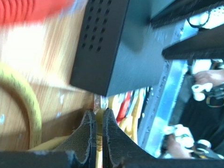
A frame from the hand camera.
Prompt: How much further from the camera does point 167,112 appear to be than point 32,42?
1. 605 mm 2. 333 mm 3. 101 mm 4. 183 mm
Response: 1

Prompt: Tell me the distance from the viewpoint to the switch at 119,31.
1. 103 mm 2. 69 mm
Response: 1

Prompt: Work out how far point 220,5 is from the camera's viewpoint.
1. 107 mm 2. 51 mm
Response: 1

